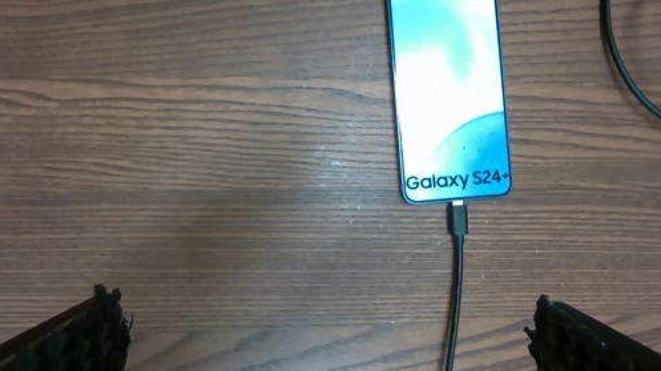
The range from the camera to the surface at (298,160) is 28.6 cm.
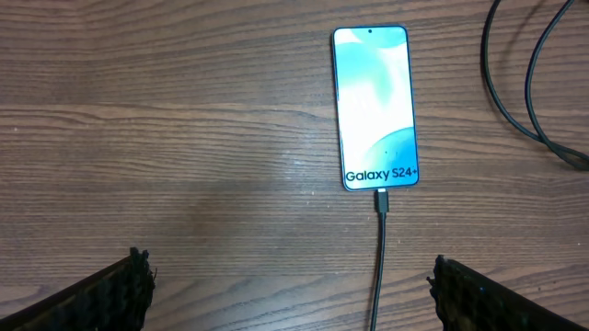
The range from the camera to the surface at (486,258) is 30.3 cm.
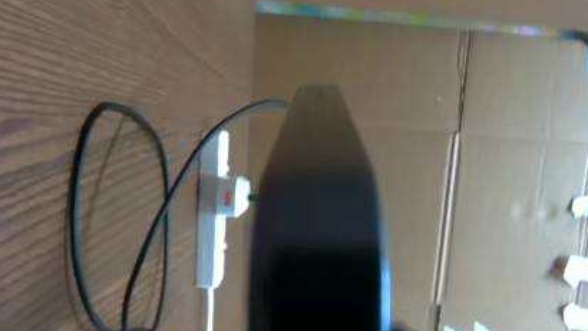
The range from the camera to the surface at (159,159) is 44.4 cm.
